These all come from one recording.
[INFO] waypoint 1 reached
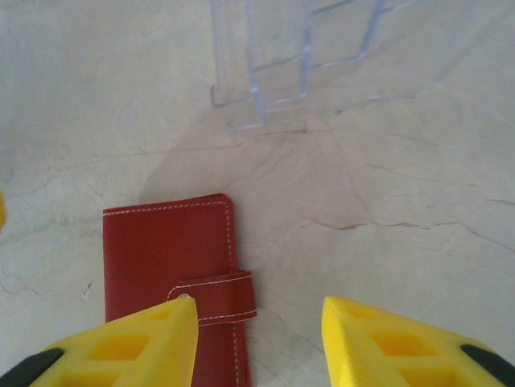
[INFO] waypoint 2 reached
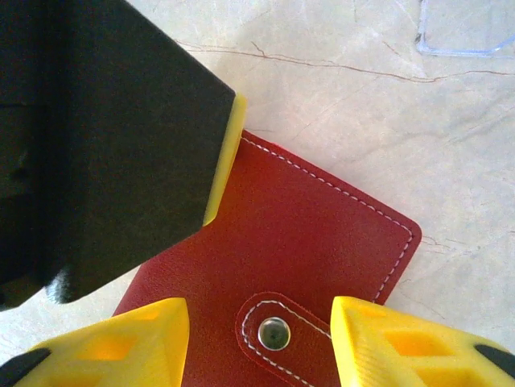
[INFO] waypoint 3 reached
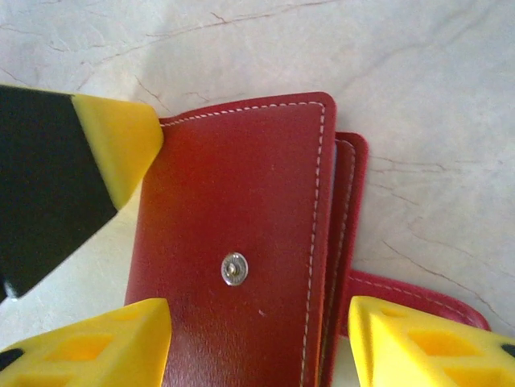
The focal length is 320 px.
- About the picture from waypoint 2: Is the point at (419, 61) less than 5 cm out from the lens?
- no
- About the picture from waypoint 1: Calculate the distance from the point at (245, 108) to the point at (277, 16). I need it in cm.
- roughly 5.6 cm
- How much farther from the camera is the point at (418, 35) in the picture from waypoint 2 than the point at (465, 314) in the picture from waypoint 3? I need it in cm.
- 2.2 cm
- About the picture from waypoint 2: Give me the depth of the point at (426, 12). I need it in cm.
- roughly 10.7 cm
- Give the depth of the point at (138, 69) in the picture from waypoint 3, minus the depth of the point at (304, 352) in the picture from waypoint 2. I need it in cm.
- 3.3 cm
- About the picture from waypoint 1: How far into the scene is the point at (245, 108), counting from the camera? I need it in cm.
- roughly 17.6 cm
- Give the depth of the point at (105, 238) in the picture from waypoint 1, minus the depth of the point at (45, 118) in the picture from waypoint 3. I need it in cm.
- 9.4 cm
